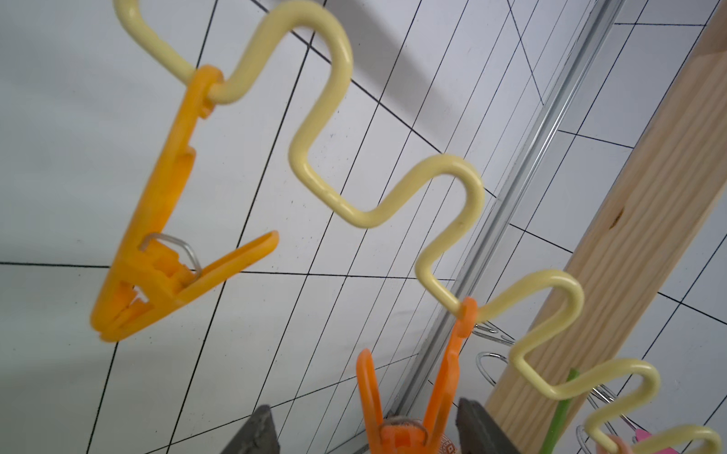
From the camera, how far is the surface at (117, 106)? 14.7 centimeters
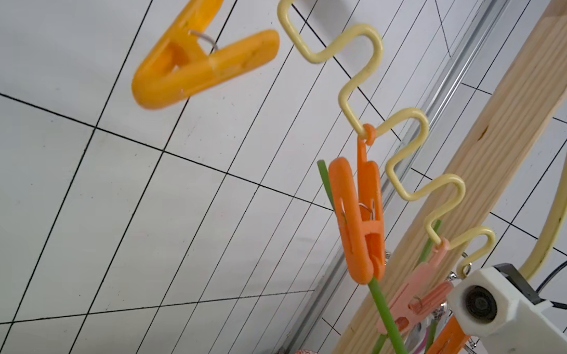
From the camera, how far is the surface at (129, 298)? 34.6 centimeters
